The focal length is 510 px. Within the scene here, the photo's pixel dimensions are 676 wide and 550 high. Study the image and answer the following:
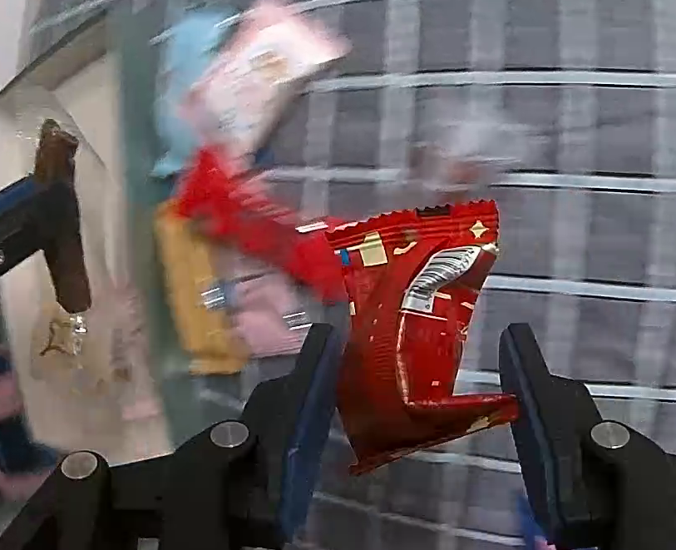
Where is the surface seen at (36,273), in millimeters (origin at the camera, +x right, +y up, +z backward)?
(-267, -7, -402)

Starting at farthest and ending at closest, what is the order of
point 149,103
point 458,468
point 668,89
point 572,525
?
point 149,103, point 458,468, point 668,89, point 572,525

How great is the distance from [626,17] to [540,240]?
111 mm

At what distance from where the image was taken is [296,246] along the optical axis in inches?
10.73

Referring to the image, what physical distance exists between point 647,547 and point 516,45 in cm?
21.8

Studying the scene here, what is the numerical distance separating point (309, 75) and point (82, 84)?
0.219 m

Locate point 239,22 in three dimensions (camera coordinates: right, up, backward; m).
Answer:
(-0.064, 0.151, -0.286)

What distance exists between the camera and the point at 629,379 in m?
0.205

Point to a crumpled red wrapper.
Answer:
(420,319)

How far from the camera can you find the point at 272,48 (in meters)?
0.276

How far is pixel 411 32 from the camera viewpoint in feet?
0.770

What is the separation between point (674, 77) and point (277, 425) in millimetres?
210

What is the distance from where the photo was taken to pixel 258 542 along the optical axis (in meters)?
0.072

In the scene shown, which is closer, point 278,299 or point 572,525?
point 572,525

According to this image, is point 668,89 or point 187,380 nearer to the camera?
point 668,89

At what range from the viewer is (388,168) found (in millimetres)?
250

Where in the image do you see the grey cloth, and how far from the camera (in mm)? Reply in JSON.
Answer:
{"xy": [665, 136], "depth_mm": 184}

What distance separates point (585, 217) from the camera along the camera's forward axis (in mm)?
207

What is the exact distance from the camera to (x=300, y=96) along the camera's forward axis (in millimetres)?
270
